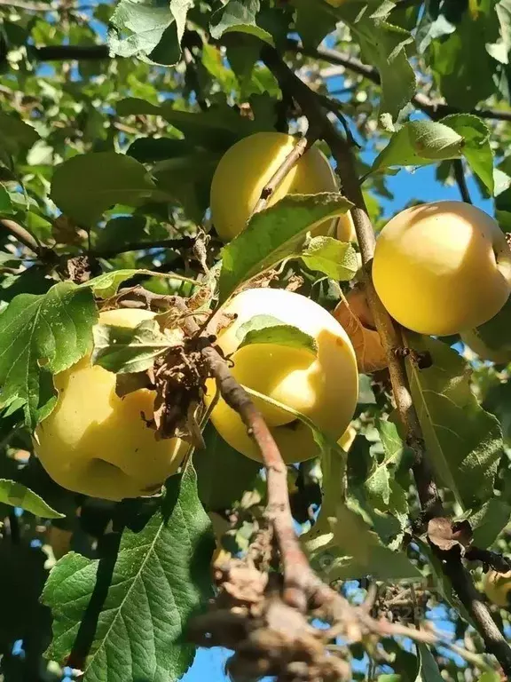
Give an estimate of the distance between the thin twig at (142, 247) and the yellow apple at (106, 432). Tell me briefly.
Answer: It comes to 176 mm.
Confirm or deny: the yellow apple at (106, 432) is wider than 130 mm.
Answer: no
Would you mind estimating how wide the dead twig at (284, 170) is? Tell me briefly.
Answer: About 5 mm across.
